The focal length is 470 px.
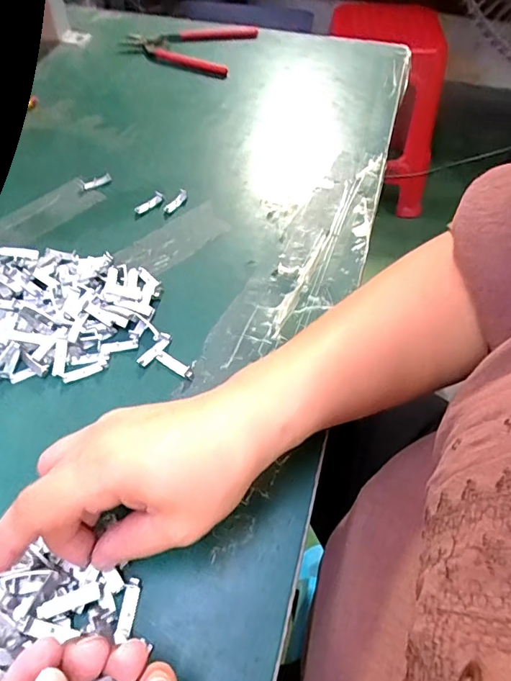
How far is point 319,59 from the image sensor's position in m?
0.560

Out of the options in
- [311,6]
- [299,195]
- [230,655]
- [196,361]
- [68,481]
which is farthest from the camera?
[311,6]

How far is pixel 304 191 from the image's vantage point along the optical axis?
1.377ft

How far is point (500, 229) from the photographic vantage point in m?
0.252

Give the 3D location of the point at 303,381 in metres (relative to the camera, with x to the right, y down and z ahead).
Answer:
(0.023, 0.020, 0.227)

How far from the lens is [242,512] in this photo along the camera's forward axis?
10.32 inches

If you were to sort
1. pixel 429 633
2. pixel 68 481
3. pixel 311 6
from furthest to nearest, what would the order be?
1. pixel 311 6
2. pixel 68 481
3. pixel 429 633

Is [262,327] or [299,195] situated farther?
[299,195]

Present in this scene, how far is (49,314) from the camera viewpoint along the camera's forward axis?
33.4 cm

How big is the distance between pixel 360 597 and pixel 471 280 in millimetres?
187

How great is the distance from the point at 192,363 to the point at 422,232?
1.442 metres

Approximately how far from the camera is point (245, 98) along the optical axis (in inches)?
20.09

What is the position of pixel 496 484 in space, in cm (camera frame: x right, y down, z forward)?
(9.0, 5.4, 17.5)

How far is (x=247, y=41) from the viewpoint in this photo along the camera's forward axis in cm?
57.1

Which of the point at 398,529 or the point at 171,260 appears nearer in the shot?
the point at 398,529

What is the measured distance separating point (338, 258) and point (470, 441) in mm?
208

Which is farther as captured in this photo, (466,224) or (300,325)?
(300,325)

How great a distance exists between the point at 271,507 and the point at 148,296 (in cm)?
17.4

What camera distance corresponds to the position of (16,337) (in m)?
0.317

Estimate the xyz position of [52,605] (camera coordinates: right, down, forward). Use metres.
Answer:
(-0.100, 0.130, 0.229)

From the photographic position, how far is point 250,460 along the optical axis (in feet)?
0.715

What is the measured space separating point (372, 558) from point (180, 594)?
109mm
